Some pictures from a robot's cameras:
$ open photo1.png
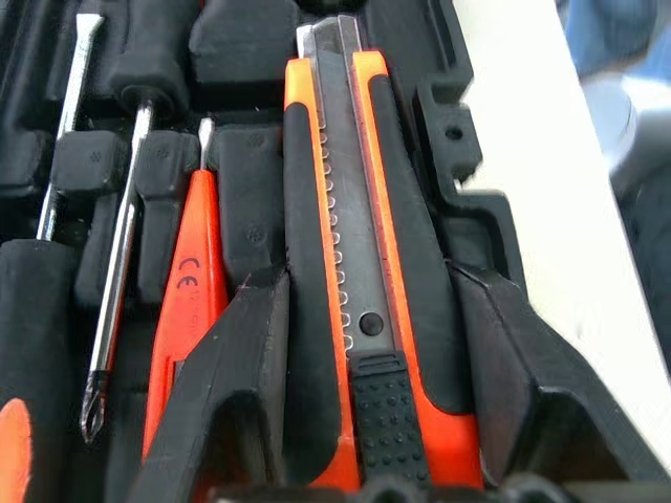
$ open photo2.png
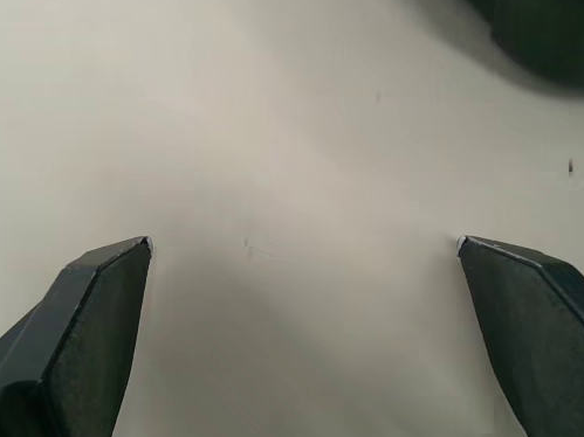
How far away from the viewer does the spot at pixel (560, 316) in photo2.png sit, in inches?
~2.8 inches
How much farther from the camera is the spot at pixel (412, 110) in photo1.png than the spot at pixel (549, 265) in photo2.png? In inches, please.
1.6 inches
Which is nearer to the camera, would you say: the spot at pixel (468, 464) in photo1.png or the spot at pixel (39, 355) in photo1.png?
the spot at pixel (468, 464) in photo1.png
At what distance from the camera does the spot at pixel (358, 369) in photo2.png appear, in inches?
~3.8 inches
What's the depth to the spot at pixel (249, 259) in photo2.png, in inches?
~4.2 inches
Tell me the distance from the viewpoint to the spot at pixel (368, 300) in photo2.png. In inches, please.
~4.0 inches
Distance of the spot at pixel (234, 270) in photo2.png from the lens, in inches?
~4.2 inches
